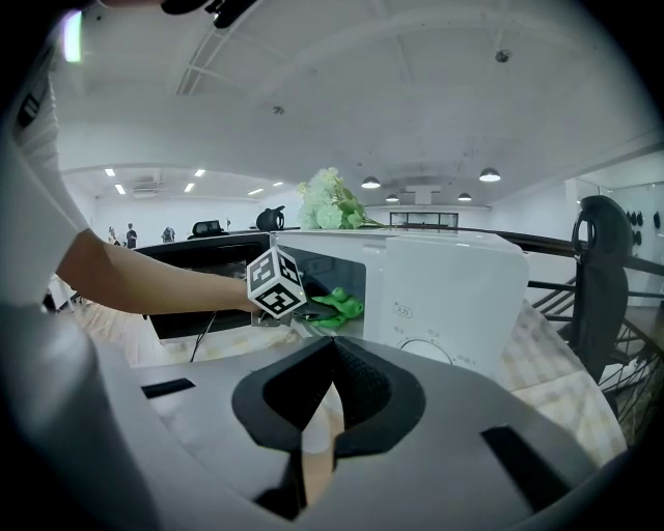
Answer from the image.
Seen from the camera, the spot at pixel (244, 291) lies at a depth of 0.25 meters.
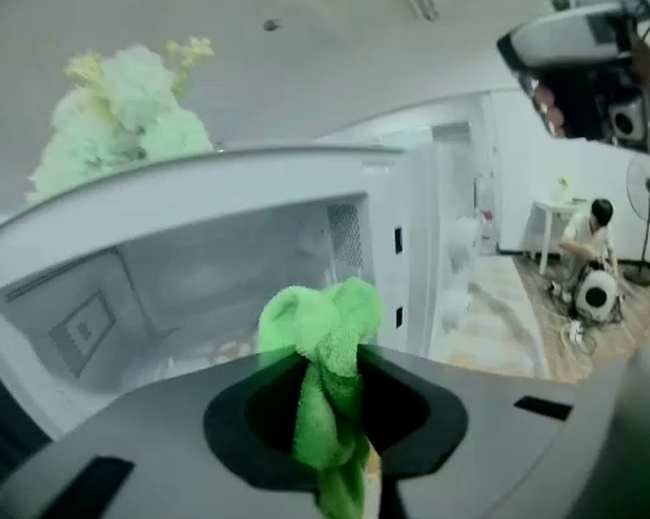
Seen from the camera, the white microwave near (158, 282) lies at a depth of 0.29 meters.
